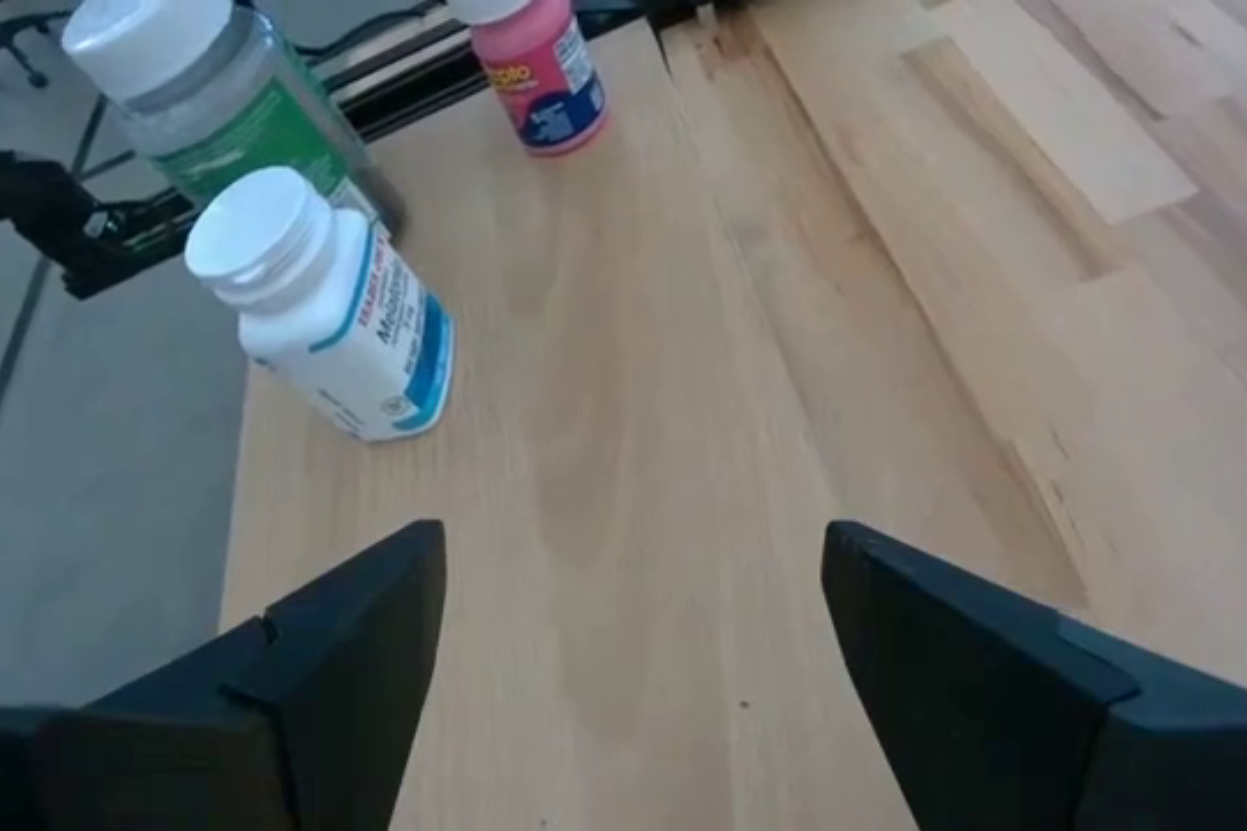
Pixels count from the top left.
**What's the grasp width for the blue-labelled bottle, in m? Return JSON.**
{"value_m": 0.053}

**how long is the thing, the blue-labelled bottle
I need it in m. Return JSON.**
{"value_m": 0.088}

